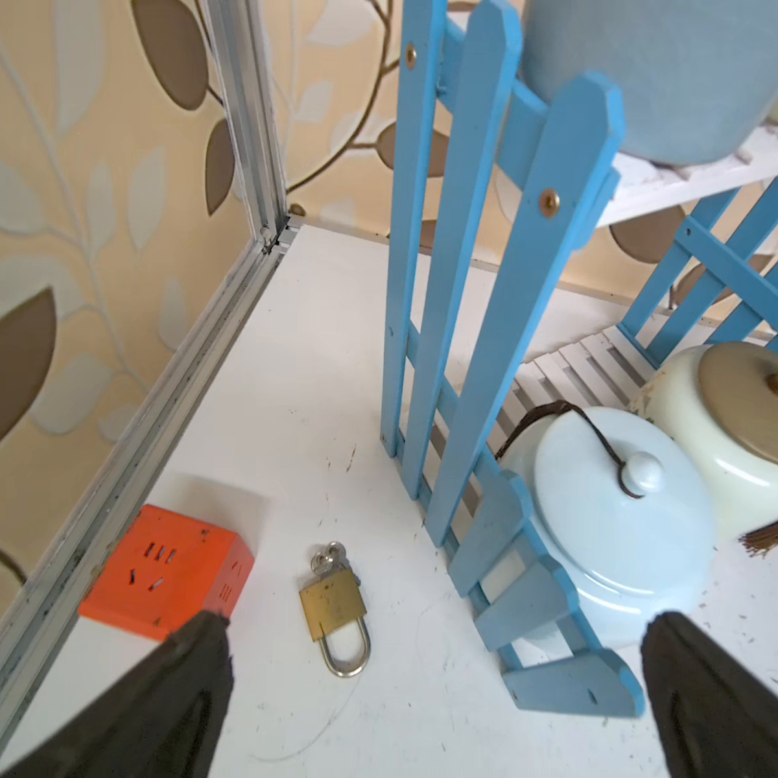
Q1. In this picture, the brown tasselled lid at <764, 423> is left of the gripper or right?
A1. right

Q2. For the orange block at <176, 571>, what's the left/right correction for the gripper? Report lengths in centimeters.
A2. left by 14.6

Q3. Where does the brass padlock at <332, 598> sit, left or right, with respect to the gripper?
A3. left

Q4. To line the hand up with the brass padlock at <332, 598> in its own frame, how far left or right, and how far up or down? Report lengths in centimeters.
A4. left by 7.2, then down by 15.8

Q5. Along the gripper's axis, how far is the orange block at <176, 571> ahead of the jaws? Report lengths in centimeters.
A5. 10.8

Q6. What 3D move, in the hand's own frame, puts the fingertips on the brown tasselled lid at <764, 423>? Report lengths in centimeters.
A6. right by 21.1, then down by 6.0, then forward by 18.1

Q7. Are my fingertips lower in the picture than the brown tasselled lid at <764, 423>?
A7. yes

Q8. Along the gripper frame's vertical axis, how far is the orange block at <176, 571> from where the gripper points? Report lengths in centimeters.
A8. down by 10.5

